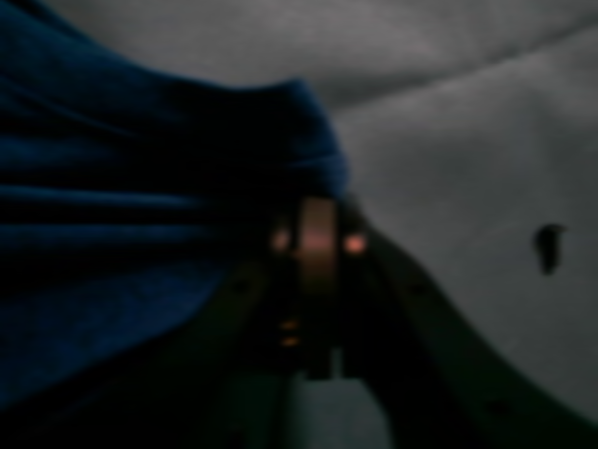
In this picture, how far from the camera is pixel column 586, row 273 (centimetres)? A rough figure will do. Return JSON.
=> {"estimate_cm": 16}
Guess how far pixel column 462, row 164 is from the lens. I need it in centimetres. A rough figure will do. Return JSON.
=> {"estimate_cm": 16}
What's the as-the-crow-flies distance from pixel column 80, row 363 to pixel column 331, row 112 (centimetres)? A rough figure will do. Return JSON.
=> {"estimate_cm": 11}
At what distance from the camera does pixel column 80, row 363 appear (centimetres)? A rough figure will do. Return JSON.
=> {"estimate_cm": 12}
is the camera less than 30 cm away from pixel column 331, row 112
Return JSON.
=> {"estimate": true}
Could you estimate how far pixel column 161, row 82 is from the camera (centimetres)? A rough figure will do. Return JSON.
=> {"estimate_cm": 12}
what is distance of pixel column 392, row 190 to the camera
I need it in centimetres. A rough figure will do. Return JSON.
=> {"estimate_cm": 15}
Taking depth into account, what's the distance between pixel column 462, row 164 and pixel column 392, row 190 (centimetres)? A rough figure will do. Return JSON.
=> {"estimate_cm": 3}
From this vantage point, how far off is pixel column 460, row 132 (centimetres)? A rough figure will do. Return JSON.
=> {"estimate_cm": 16}
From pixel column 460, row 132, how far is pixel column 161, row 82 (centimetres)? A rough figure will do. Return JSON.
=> {"estimate_cm": 10}
